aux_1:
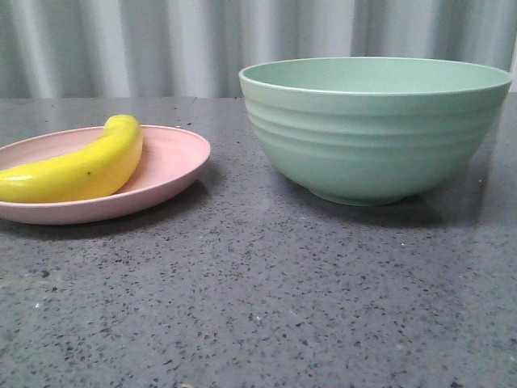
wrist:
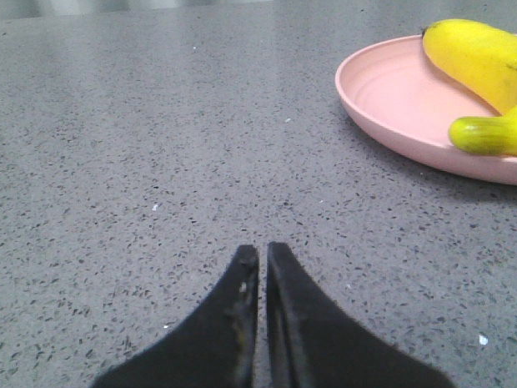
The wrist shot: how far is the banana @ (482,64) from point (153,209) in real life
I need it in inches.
8.8 in
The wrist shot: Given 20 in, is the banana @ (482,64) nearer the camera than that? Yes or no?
yes
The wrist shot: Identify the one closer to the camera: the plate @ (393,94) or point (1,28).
the plate @ (393,94)
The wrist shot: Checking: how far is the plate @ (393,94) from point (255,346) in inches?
8.8 in
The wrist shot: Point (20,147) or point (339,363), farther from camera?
point (20,147)
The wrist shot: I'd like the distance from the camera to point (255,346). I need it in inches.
6.1 in
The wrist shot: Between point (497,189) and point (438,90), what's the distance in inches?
4.8 in
